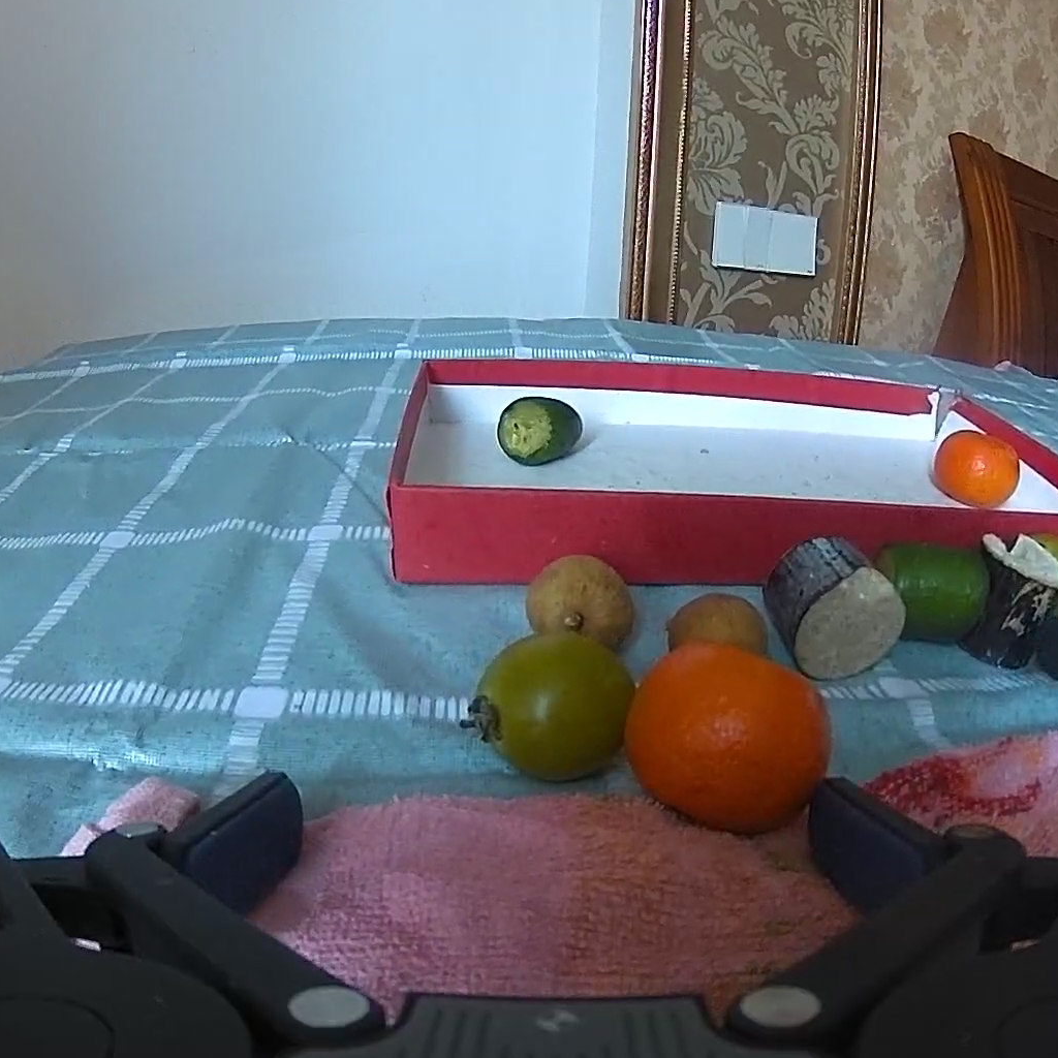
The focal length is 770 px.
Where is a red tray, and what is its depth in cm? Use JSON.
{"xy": [681, 539], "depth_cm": 24.9}
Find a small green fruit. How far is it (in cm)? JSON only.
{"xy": [538, 429], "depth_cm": 33.4}
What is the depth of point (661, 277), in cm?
91.1
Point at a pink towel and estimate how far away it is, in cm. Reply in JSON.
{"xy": [578, 897], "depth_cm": 12.2}
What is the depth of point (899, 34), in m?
0.894
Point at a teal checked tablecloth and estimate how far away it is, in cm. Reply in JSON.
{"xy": [61, 565], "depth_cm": 24.7}
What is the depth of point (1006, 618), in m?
0.215
